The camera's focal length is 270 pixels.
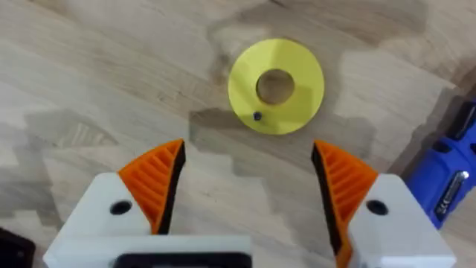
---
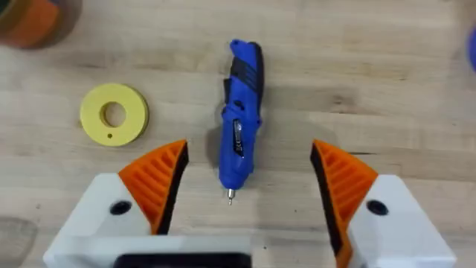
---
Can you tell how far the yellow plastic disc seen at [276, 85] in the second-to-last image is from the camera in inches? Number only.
10.4
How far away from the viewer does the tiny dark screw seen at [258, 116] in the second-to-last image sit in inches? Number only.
10.3
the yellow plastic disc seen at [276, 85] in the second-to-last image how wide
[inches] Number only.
3.4
